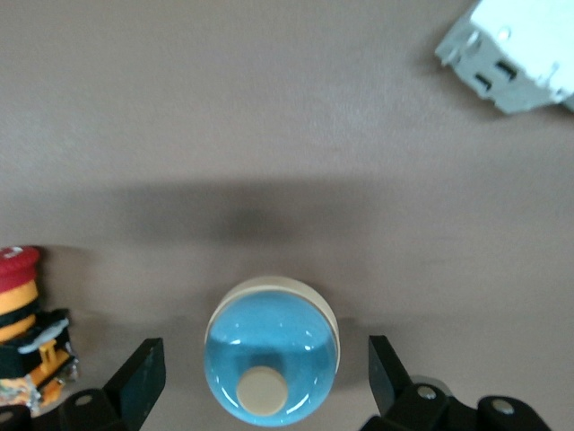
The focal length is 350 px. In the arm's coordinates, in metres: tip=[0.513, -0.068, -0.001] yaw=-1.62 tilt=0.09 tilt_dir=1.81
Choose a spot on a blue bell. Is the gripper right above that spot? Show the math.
Blue bell: pixel (272, 350)
Spot straight below the gripper: (266, 343)
Gap right in the picture ≈ 0.006 m
Gap up in the picture ≈ 0.011 m (measured in the arm's xy plane; from this camera angle, the point appears below the landing spot)
Picture right, in the arm's axes = (cos(yaw), sin(yaw)) = (cos(-1.62), sin(-1.62)) = (-0.049, -0.999)
Picture up, in the arm's axes = (-sin(yaw), cos(yaw)) = (0.999, -0.049)
Move = gap right × picture right + gap up × picture up = 0.006 × (-0.049, -0.999) + 0.011 × (0.999, -0.049) = (0.011, -0.007) m
Goal = tip + move = (0.513, -0.068) + (0.011, -0.007) = (0.524, -0.075) m
Length of the move = √(0.011² + (-0.007)²) = 0.013 m
Lined up (within 0.02 m)? 0.013 < 0.02, so yes
